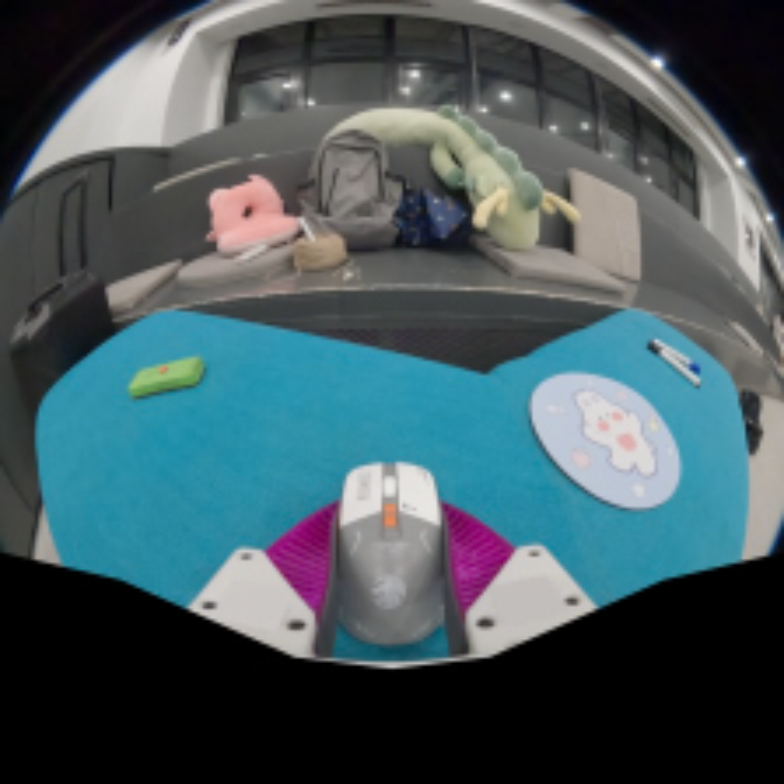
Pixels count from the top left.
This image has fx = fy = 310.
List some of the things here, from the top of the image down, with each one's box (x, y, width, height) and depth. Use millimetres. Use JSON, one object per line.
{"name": "green dragon plush toy", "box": [326, 105, 255, 143], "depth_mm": 710}
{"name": "gray backpack", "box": [301, 130, 101, 118], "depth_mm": 810}
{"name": "beige cushion", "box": [567, 168, 73, 112], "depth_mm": 965}
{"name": "pink plush pillow", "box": [206, 175, 95, 81], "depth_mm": 876}
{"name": "dark blue bag", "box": [396, 189, 76, 59], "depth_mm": 892}
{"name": "beige cushion", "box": [472, 234, 154, 60], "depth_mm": 760}
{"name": "beige pouch", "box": [294, 234, 52, 36], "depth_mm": 725}
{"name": "beige cushion", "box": [178, 245, 116, 42], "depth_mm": 705}
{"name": "green eraser", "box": [130, 357, 73, 42], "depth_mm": 299}
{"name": "round mouse pad", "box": [528, 374, 154, 134], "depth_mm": 251}

